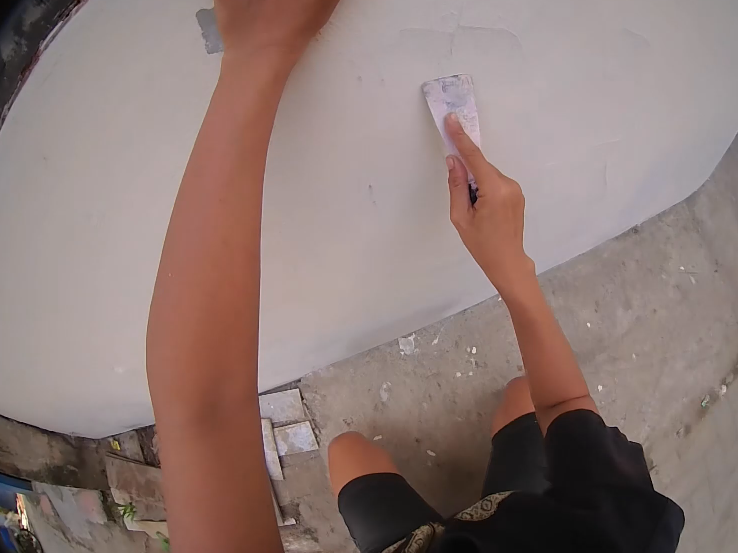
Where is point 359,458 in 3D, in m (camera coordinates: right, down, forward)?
(-0.030, 0.383, 0.567)

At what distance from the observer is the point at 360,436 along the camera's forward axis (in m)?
0.629

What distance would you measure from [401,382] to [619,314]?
66.7 cm

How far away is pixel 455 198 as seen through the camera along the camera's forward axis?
0.271 m

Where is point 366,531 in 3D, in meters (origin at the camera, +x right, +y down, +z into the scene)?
(-0.021, 0.493, 0.446)

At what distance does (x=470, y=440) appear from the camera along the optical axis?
660 millimetres

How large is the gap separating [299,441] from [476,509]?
0.643m

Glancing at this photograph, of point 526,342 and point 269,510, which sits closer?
point 269,510

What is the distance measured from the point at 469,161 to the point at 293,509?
98.3 cm

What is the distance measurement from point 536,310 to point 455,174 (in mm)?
160

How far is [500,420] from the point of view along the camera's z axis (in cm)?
53.1

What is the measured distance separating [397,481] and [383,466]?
0.049 m

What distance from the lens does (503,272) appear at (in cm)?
27.4

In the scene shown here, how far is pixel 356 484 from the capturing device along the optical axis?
51.3cm

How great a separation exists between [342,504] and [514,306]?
21.28 inches

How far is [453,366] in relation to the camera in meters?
0.749

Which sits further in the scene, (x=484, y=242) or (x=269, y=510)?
(x=484, y=242)

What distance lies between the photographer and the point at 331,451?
1.973 feet

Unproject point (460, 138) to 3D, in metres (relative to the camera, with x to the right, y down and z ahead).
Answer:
(0.079, -0.125, 0.246)

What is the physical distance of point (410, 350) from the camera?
2.592 feet
